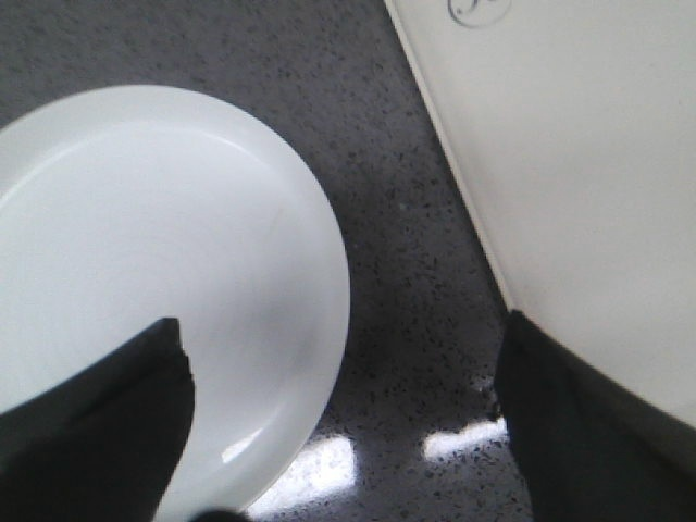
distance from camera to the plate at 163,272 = 225 millimeters
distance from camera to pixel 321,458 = 209 millimeters
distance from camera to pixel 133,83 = 246 millimeters
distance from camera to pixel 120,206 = 231 millimeters
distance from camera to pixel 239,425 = 210 millimeters
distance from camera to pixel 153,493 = 96 millimeters
